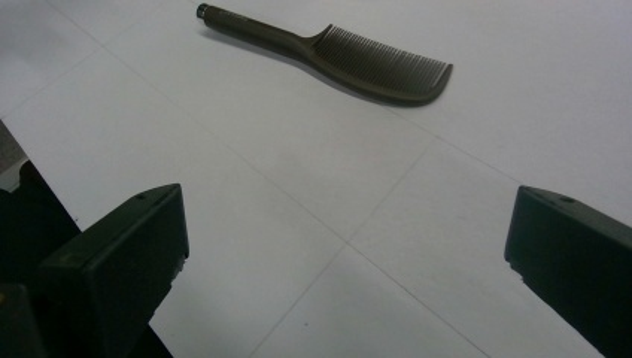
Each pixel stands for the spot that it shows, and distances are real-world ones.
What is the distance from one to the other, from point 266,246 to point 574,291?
152 millimetres

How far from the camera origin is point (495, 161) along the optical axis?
0.198 meters

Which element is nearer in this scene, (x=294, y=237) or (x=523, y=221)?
(x=523, y=221)

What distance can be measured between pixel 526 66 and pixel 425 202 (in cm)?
13.0

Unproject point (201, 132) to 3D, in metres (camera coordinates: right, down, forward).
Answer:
(-0.085, -0.035, 0.244)

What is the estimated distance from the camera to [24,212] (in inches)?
9.50

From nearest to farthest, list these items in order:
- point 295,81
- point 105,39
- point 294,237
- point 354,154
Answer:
point 294,237
point 354,154
point 295,81
point 105,39

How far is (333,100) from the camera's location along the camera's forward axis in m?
0.239

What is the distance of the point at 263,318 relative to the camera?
17.8cm

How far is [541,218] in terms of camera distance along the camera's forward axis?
0.080 meters

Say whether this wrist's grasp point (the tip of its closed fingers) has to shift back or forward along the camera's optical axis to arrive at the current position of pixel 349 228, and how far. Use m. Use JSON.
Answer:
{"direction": "forward", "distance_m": 0.081}

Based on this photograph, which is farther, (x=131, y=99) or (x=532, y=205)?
(x=131, y=99)

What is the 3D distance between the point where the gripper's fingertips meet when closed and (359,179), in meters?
0.096

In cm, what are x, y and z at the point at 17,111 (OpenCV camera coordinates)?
(-26.3, -5.9, 28.4)

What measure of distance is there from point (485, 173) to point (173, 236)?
0.593 feet

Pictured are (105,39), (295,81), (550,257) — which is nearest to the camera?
(550,257)

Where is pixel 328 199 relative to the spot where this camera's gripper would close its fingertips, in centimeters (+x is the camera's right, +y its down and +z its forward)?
(-0.1, 0.6, 9.1)

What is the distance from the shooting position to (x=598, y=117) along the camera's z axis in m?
0.201

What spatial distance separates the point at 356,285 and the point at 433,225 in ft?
0.182

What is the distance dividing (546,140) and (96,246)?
234 millimetres

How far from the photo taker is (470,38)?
247 mm

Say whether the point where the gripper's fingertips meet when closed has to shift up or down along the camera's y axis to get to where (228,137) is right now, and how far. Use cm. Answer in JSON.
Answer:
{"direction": "up", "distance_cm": 3.6}

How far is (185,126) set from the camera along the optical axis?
9.78 inches

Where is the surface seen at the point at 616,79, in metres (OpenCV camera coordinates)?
(0.197, -0.065, 0.211)

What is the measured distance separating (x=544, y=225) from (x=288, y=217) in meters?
0.144

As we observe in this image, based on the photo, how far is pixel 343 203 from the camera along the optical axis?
0.659 ft

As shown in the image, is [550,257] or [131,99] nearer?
[550,257]
